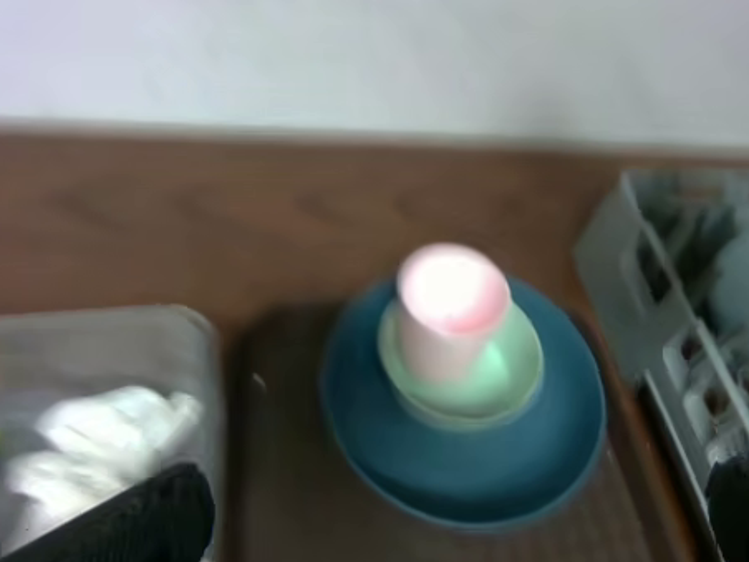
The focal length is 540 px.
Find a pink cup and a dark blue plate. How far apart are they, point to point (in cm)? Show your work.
Pink cup: pixel (454, 290), depth: about 38.2 cm
Dark blue plate: pixel (479, 479), depth: about 38.2 cm
Gap across the image: about 13.5 cm
Depth gap = 38.2 - 38.2 = 0.0 cm
Straight-line distance = sqrt(gap across the image^2 + depth gap^2) = sqrt(13.5^2 + 0.0^2) = 13.5 cm
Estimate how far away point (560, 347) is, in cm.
42.5
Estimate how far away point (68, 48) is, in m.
0.444
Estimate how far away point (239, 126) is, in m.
0.536
